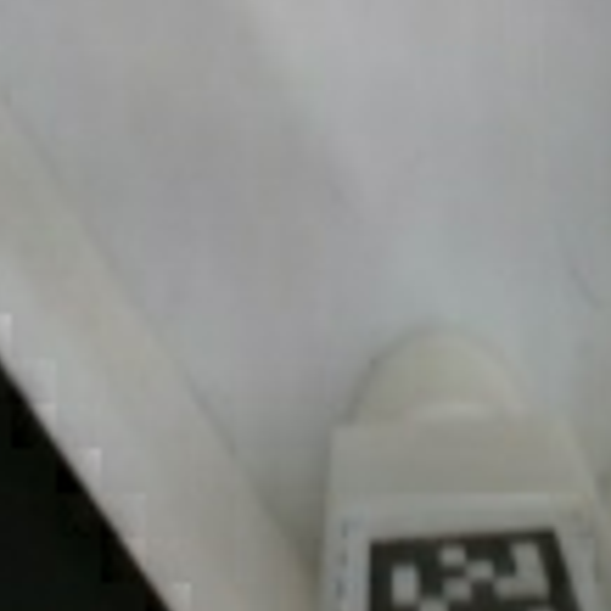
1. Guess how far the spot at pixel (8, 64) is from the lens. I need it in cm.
13.9 cm
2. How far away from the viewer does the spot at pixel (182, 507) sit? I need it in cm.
12.2 cm
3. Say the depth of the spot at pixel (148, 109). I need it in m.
0.139 m
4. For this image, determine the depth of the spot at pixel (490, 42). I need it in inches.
5.3 in
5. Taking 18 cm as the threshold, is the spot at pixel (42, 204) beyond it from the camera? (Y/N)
N
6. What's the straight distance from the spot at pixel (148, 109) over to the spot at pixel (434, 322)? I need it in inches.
1.9 in
